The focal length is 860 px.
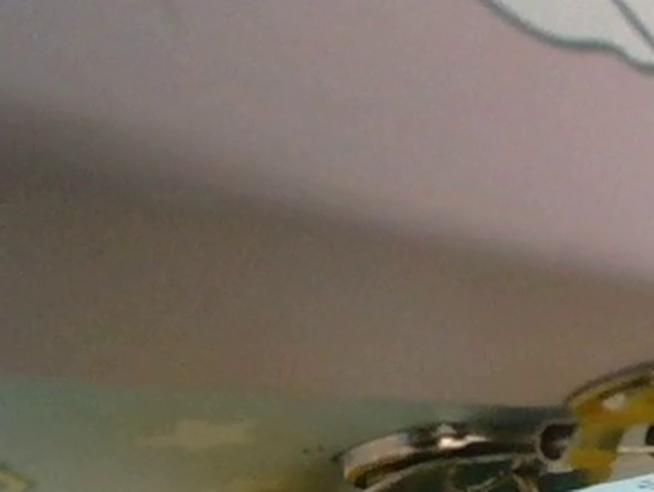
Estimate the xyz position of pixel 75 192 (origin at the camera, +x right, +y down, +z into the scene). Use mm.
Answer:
(-11, -2, 39)

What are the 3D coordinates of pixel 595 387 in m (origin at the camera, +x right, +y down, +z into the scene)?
(0.022, 0.011, 0.067)

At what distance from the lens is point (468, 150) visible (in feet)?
0.15

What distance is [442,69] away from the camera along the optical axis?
0.05m

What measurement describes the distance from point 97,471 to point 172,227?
4.0cm

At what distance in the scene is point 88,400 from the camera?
59 millimetres

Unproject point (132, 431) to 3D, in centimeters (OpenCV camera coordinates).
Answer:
(-1.4, 1.4, 6.5)

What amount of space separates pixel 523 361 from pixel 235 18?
0.03 metres

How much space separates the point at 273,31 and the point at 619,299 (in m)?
0.03

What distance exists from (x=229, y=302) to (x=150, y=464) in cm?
3.1

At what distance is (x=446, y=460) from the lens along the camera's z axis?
0.07 m

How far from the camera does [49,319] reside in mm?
48

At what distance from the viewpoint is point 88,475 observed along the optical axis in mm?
75

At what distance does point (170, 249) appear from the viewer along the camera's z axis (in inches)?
1.70

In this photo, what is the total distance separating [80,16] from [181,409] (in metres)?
0.03

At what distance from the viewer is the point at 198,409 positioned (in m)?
0.06

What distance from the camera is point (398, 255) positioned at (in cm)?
4.6
